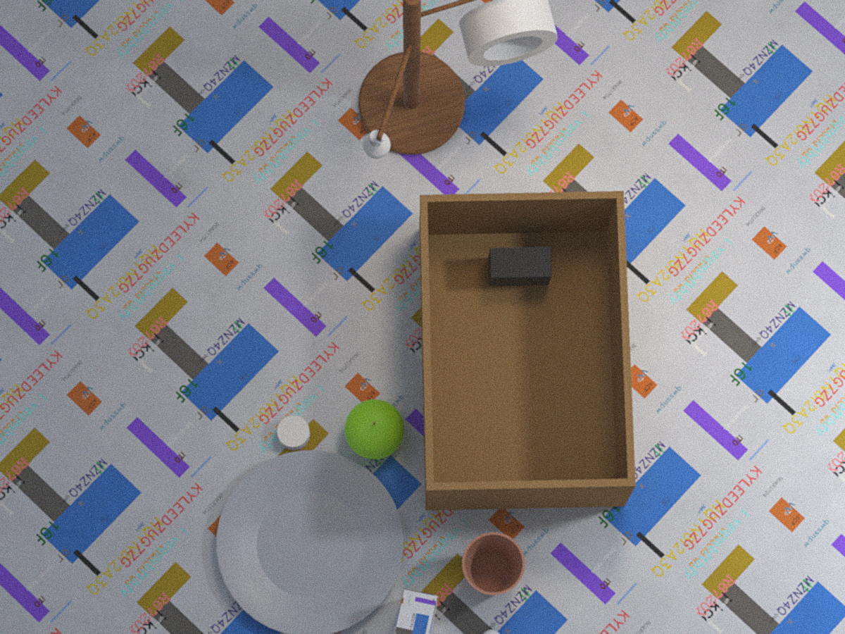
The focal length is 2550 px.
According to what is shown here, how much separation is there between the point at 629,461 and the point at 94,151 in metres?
0.849

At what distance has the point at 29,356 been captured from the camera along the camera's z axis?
11.047ft

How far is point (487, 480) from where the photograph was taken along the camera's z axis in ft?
10.927

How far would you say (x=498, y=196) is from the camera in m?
3.243

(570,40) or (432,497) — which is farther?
(570,40)

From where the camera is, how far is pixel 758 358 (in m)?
3.372

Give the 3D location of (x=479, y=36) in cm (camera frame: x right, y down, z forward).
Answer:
(7.0, -34.5, 313.3)

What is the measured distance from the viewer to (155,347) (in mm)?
3371

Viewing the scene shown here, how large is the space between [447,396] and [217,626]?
0.424 metres

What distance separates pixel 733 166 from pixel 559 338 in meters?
0.336

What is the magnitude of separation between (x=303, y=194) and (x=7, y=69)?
0.441m

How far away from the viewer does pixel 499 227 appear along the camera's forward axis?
132.75 inches

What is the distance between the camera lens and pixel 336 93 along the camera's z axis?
3.450 m

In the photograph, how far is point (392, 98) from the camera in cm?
312.1

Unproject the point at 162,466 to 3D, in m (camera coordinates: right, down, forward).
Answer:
(-0.341, 0.196, 3.335)

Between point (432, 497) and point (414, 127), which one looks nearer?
point (432, 497)
